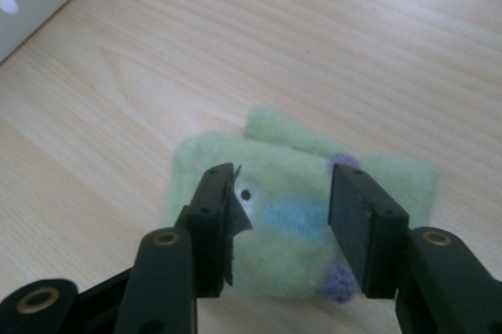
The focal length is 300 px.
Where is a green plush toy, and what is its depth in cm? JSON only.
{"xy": [289, 263], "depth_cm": 12.4}
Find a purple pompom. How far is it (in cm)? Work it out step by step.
Location: (338, 288)
Edges: (326, 275), (353, 293)
Span in the image = √((353 − 326)² + (293 − 275)²) = 32 px
Physical span ≈ 1.3 cm
Depth = focal length × physical span / span in the image = 300 × 1.3 / 32 = 12.2 cm
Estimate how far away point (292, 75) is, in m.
0.170
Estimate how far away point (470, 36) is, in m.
0.166
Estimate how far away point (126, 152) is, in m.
0.166
